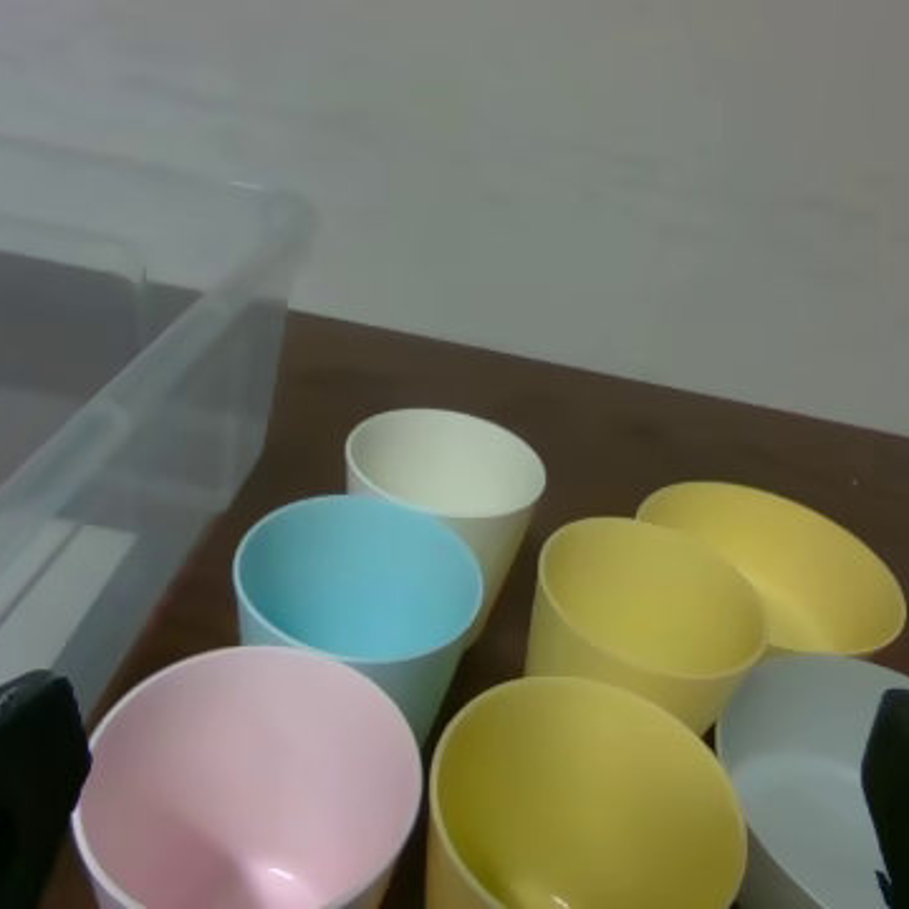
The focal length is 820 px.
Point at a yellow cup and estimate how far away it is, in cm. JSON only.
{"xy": [584, 804], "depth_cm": 24.0}
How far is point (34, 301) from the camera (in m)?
0.43
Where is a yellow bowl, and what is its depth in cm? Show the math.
Position in the image: (826, 584)
Opposite edges: (700, 482), (875, 647)
Apparent size = sqrt((875 - 700)^2 + (647 - 482)^2) = 241 px
True size ≈ 10.7 cm
Distance from the camera = focal length * true size / apparent size = 820 * 10.7 / 241 = 36.4 cm
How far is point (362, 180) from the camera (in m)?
0.57
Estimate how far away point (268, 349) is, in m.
0.40
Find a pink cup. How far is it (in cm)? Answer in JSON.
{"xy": [248, 806], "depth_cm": 23.8}
